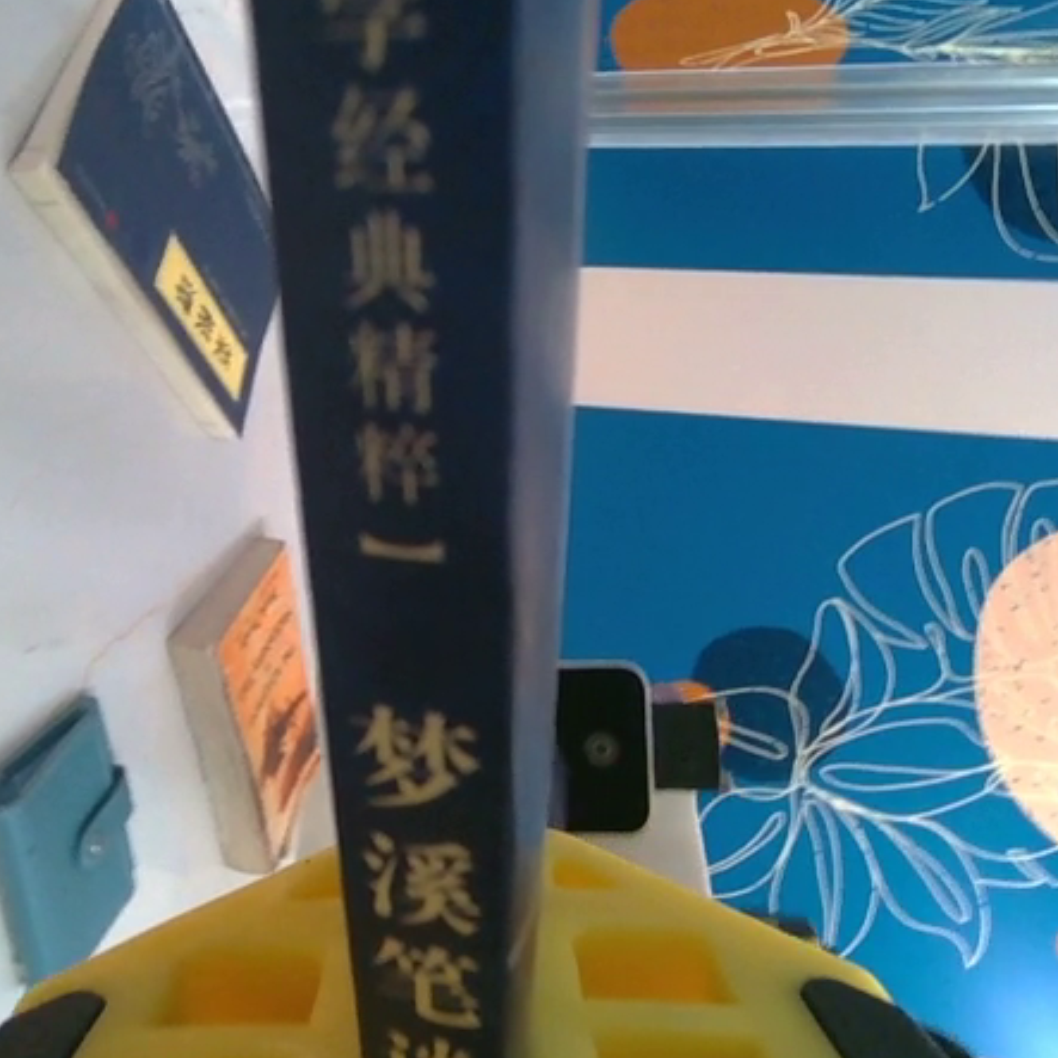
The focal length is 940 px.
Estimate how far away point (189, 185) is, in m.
0.45
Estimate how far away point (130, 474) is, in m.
0.44
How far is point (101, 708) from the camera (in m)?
0.43
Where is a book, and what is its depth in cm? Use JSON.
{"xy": [134, 170], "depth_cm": 40.2}
